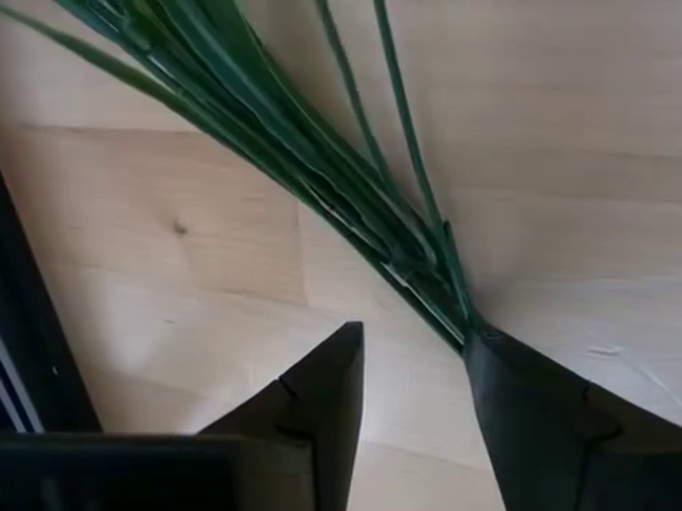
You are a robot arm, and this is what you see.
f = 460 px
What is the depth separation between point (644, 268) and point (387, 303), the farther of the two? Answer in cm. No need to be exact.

3 centimetres

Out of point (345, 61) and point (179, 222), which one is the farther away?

Point (179, 222)

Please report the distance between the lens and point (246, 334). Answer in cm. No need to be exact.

14 centimetres

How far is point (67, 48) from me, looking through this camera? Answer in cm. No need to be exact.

12 centimetres

